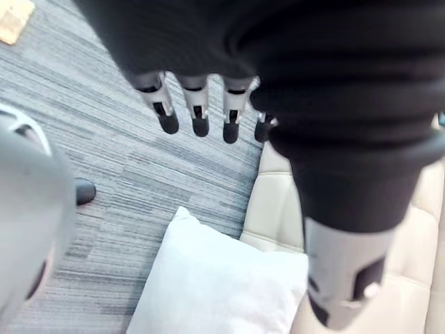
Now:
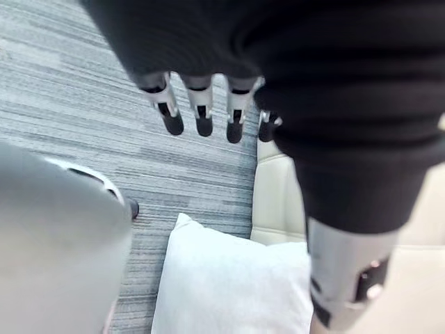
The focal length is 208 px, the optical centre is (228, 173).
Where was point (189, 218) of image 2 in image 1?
[188, 212]
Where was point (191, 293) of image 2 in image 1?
[186, 282]
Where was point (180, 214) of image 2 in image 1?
[180, 207]
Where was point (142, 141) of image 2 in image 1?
[159, 131]
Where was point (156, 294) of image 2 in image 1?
[145, 278]
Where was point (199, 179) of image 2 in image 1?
[203, 177]
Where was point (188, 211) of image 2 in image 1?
[188, 205]
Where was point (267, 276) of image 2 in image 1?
[262, 278]
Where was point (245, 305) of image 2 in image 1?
[238, 299]
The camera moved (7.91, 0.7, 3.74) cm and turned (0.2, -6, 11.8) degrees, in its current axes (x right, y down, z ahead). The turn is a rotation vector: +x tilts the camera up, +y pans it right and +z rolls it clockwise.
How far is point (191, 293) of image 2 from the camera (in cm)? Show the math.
Match in image 1: (186, 282)
Lens distortion: small
With the camera's turn undone = (186, 282) rotated by (-0.2, 6, -11.8) degrees = (231, 286)
Parallax in x = 231 - 191 = 40 px
Pixels from centre = 231 - 228 = 3 px
Depth = (focal length × move right - pixels from centre × move ahead) / parallax = (208 × 7.91 - 3 × 3.74) / 40 = (1645.28 - 11.22) / 40 = 1634.06 / 40 = 40.9 cm
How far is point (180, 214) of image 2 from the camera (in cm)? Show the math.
Match in image 1: (180, 207)
Lens distortion: small
With the camera's turn undone = (180, 207) rotated by (-0.2, 6, -11.8) degrees = (210, 214)
Parallax in x = 210 - 180 = 30 px
Pixels from centre = 210 - 228 = -18 px
Depth = (focal length × move right - pixels from centre × move ahead) / parallax = (208 × 7.91 - (-18) × 3.74) / 30 = (1645.28 - (-67.32)) / 30 = 1712.6 / 30 = 57.1 cm
